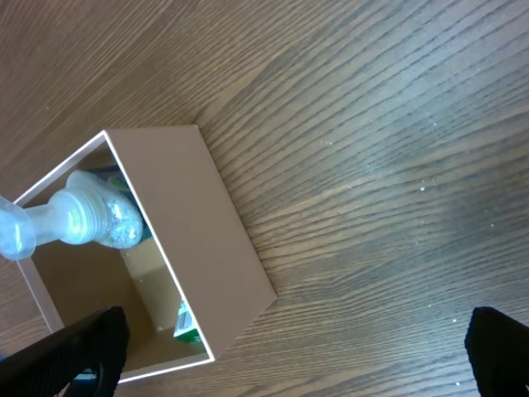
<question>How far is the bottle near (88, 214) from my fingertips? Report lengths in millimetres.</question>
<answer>approx 217 millimetres</answer>
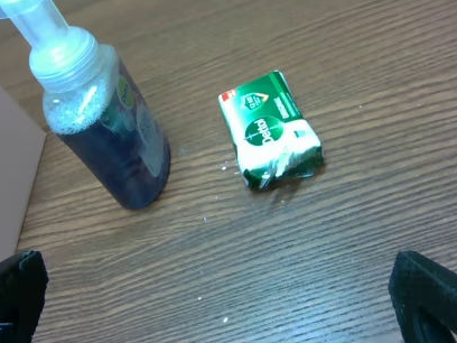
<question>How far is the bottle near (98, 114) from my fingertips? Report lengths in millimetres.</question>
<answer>approx 144 millimetres</answer>
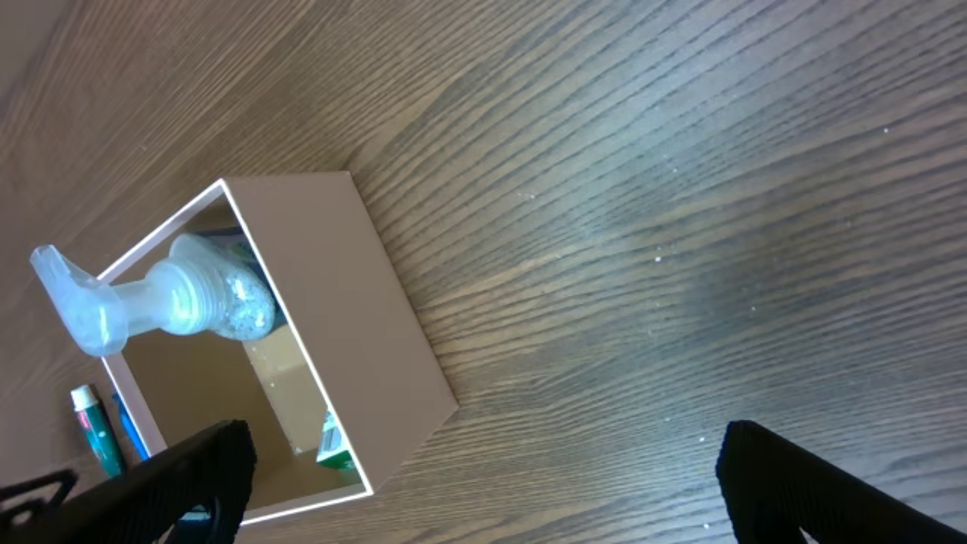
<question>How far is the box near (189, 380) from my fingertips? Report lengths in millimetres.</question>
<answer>approx 371 millimetres</answer>
